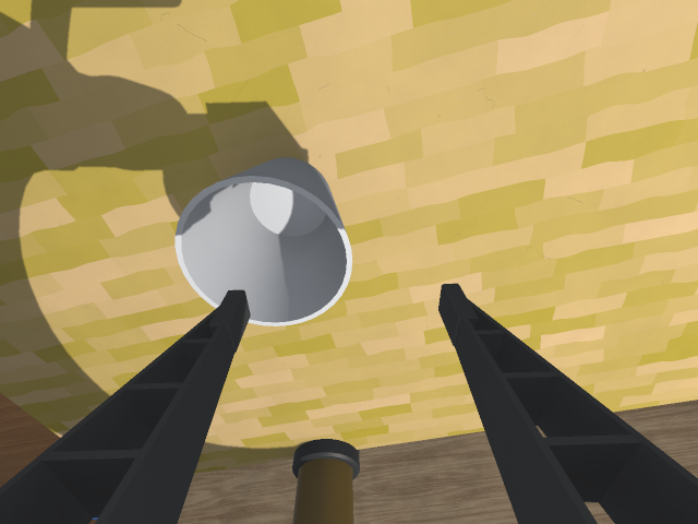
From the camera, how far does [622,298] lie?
296 mm

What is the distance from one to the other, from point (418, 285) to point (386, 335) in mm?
66

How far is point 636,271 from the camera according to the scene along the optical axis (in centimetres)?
28.0

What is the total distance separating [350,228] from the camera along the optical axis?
0.255 m

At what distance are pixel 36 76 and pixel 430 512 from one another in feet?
2.124

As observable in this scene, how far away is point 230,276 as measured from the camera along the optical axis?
0.199m

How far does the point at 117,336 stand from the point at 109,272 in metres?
0.080

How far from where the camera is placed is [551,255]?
27.1 cm

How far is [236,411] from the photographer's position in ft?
1.251

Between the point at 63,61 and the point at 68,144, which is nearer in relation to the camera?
the point at 63,61

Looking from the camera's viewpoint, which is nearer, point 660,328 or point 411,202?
point 411,202

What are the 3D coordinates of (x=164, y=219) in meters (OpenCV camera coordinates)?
(-0.144, -0.033, 0.249)

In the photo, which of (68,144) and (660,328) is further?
(660,328)

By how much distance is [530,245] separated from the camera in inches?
10.43

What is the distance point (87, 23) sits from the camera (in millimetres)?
184

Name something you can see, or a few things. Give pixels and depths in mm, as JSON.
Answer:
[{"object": "cup", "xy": [267, 242], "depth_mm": 240}]

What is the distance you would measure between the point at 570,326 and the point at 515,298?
75 millimetres

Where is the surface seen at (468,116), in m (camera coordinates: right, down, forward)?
(0.079, -0.097, 0.212)
